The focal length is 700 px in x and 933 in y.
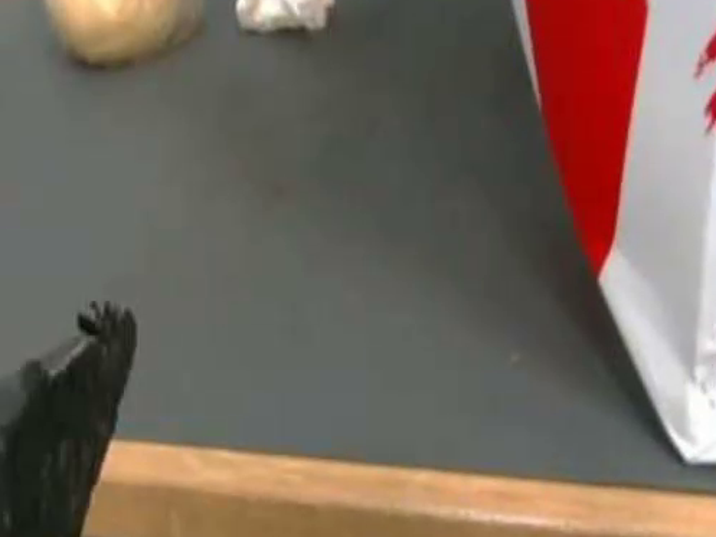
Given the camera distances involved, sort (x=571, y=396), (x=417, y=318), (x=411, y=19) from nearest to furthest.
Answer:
(x=571, y=396) < (x=417, y=318) < (x=411, y=19)

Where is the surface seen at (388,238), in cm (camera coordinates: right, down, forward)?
(1.2, -0.9, 27.9)

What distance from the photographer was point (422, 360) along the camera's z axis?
22.9 centimetres

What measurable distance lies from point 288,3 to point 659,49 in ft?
0.982

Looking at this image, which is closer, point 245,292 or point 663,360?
point 663,360

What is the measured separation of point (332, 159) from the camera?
1.085ft

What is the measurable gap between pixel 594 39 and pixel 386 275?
0.105 metres

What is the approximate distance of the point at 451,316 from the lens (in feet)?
0.793

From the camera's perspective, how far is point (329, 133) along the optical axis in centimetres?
35.0

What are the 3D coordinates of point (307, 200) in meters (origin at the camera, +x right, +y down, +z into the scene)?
(-0.022, -0.022, 0.309)

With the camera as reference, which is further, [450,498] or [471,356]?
[471,356]

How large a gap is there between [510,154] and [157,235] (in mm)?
157

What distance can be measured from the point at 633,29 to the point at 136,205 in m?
0.230

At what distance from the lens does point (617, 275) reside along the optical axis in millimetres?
196

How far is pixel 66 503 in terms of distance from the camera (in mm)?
98

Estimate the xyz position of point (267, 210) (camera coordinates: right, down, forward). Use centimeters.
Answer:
(-3.9, -1.9, 30.8)

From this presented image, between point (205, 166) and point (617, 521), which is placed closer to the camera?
point (617, 521)

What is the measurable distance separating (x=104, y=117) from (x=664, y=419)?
32.1cm

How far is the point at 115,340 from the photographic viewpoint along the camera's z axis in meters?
0.116

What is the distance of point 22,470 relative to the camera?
3.47 inches

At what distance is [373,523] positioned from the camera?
19.2cm

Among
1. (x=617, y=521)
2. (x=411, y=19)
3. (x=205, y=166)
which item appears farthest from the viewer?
(x=411, y=19)

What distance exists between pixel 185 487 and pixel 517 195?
0.523 feet
